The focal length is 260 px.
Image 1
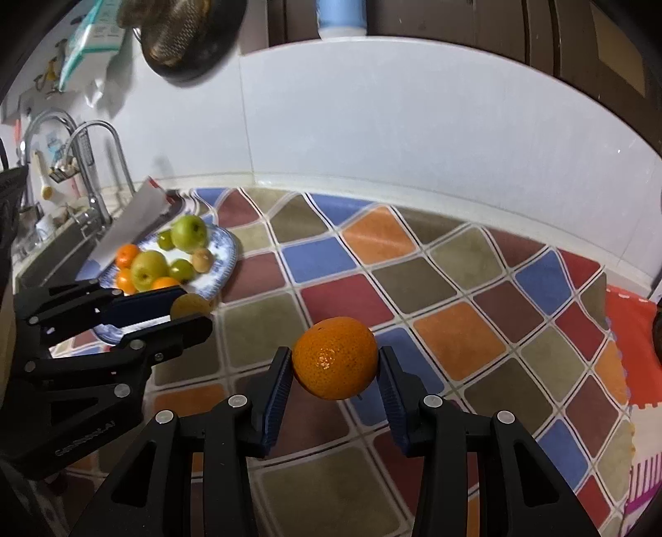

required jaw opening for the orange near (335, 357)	3.8cm
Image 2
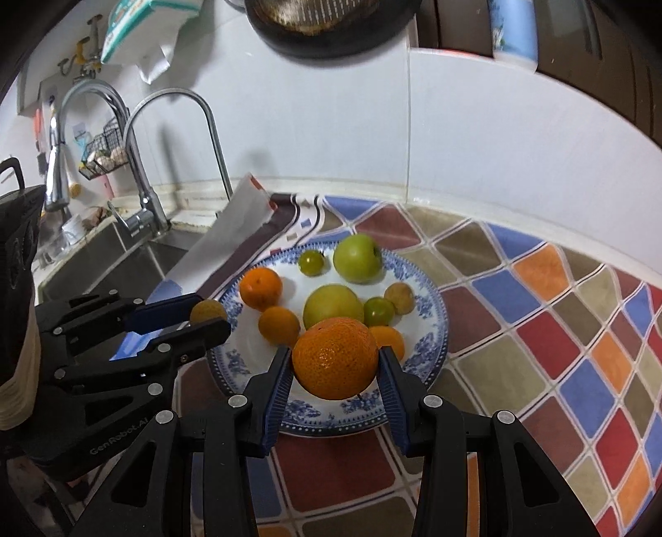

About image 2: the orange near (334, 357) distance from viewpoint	10.2cm
